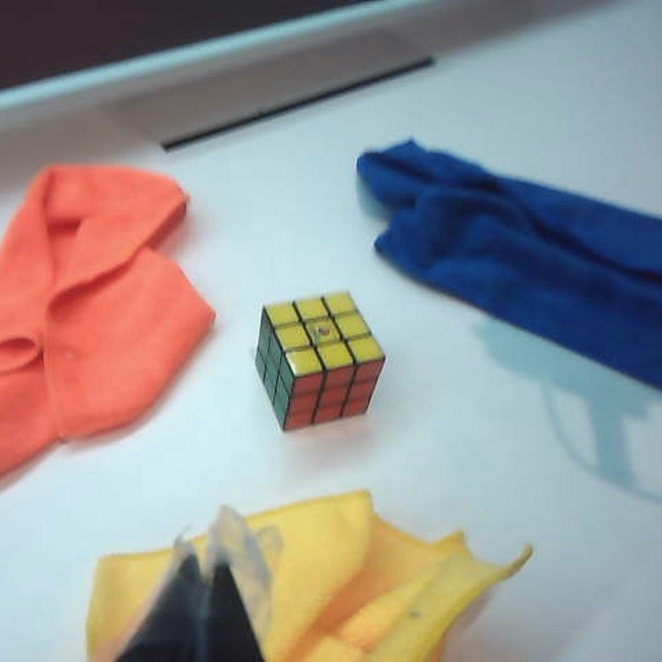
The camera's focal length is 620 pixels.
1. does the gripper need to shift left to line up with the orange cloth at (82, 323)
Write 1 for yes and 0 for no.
1
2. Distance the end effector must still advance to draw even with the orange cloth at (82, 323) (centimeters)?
29.4
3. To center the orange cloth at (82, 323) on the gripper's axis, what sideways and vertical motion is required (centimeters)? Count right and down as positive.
[-11.2, 11.3]
